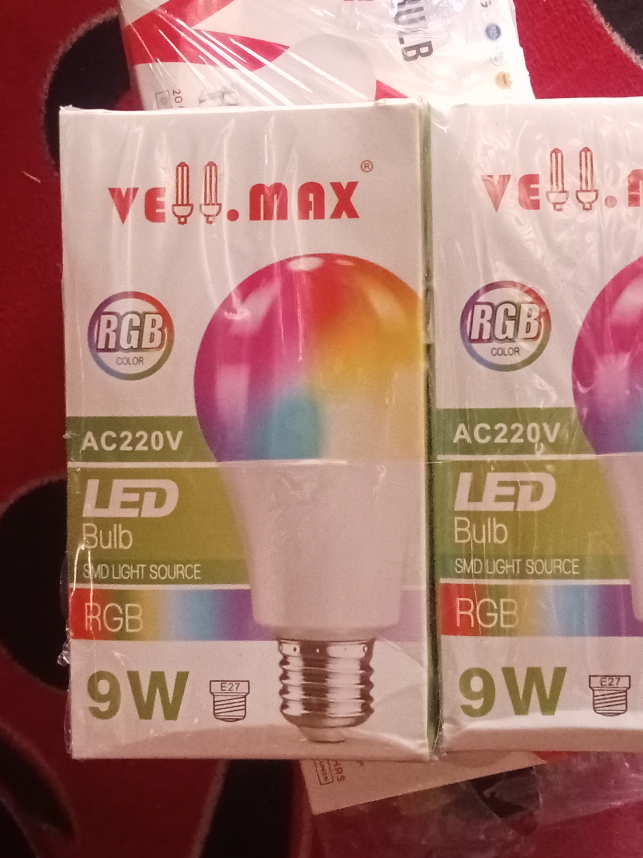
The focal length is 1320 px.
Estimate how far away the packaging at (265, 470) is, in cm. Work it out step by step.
Edge pixels: (237, 110), (249, 759)
Actual size ≈ 12.8 cm
Size in the image = √((249 - 237)² + (759 - 110)²) = 649 px
Depth = focal length × actual size / size in the image = 1320 × 12.8 / 649 = 26.0 cm
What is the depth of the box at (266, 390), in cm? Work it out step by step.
Edge pixels: (242, 108), (250, 759)
Actual size ≈ 12.9 cm
Size in the image = √((250 - 242)² + (759 - 108)²) = 651 px
Depth = focal length × actual size / size in the image = 1320 × 12.9 / 651 = 26.2 cm
